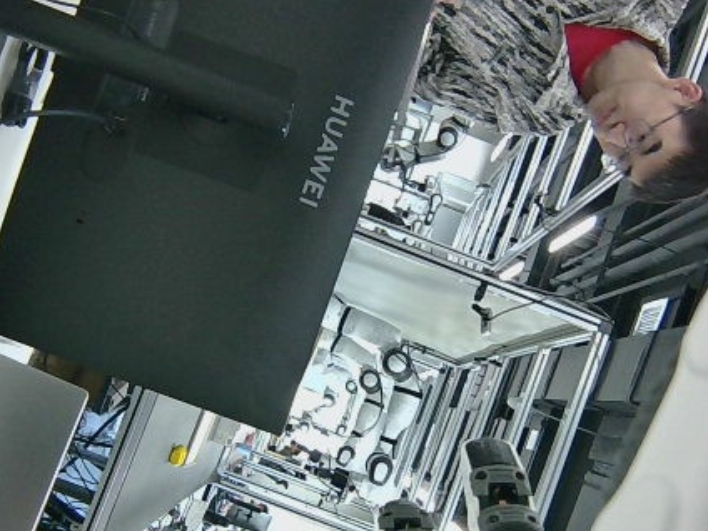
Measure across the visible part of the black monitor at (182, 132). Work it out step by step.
Actual size ≈ 31.3 cm
Edges: (52, 86), (362, 196)
Size in pixels = √((362 - 52)² + (196 - 86)²) = 329 px
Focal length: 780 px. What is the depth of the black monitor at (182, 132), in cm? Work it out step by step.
Depth = focal length × actual size / size in pixels = 780 × 31.3 / 329 = 74.2 cm
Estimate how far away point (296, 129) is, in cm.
72.4
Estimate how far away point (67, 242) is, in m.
0.732
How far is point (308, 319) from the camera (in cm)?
73.0
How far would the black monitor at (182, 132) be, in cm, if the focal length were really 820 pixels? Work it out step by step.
Depth = focal length × actual size / size in pixels = 820 × 31.3 / 329 = 78.0 cm
